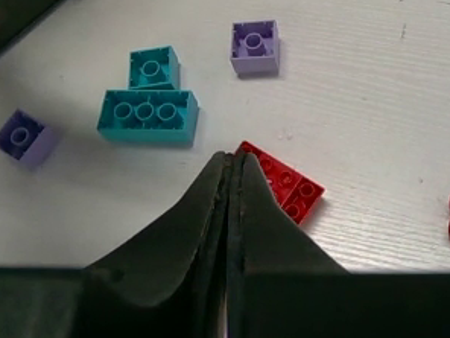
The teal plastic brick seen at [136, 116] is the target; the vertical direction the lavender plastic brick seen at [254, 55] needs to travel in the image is down.
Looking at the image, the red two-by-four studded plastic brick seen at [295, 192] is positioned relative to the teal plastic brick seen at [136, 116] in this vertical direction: down.
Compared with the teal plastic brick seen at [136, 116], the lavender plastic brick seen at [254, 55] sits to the right in the photo.
